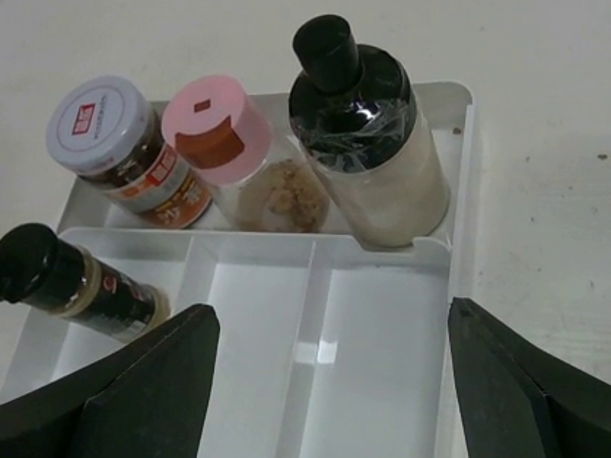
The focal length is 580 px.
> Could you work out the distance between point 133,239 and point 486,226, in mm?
221 mm
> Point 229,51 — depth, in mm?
469 mm
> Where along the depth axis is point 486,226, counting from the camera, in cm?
32.7 cm
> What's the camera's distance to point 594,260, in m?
0.296 m
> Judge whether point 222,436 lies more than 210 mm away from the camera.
yes
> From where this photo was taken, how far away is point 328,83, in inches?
9.5 in
